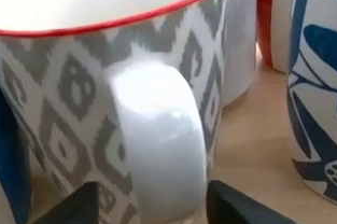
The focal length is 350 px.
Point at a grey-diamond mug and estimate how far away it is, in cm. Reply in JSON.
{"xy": [107, 82], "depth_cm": 9.1}
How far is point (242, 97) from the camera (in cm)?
23.8
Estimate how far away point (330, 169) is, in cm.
13.8
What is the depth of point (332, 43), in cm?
11.0
